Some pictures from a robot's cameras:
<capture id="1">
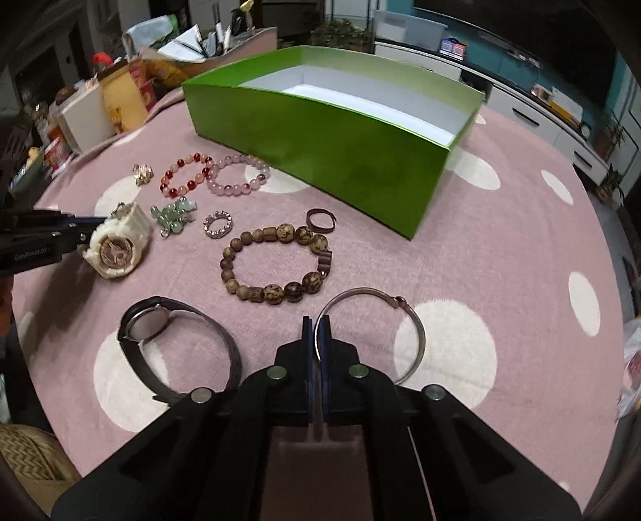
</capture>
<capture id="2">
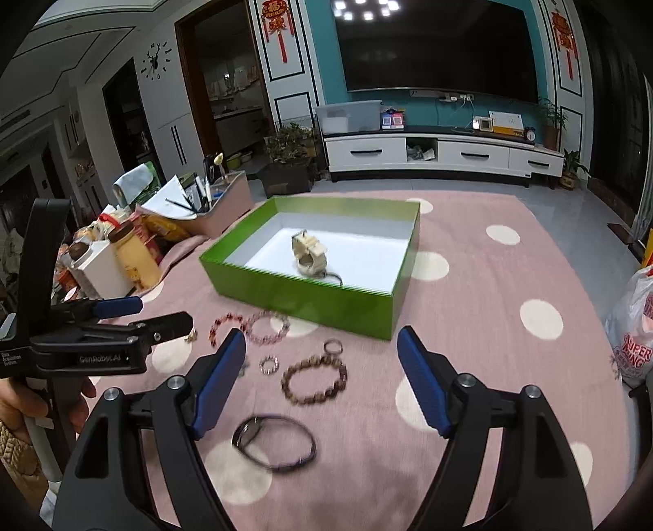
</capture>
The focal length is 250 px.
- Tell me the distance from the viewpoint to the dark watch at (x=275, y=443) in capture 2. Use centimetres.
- about 19.0 centimetres
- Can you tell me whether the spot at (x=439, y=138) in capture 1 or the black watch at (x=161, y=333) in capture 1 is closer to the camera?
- the black watch at (x=161, y=333) in capture 1
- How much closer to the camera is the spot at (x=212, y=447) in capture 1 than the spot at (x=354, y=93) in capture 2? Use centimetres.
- 165.9 centimetres
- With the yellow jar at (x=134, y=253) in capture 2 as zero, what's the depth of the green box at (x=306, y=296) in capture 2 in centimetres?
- about -11.8 centimetres
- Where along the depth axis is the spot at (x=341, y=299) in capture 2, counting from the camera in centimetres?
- about 25.0 centimetres
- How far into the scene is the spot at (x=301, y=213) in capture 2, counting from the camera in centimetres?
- about 46.8 centimetres
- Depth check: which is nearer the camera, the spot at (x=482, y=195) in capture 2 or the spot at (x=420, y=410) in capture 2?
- the spot at (x=420, y=410) in capture 2
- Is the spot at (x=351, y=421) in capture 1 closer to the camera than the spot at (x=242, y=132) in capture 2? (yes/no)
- yes
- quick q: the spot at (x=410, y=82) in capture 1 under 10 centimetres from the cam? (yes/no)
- no
